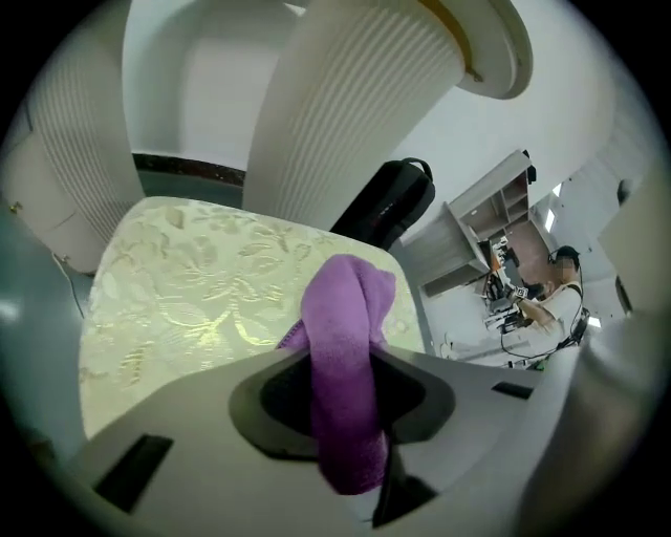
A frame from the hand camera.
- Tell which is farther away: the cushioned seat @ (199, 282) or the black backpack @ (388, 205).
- the black backpack
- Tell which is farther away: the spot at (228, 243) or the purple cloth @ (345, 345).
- the spot at (228, 243)
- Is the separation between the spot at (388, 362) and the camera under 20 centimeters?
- yes
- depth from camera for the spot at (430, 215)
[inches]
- 39.9 inches
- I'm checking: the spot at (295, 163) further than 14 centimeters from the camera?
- yes
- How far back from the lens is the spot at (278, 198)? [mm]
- 331 millimeters
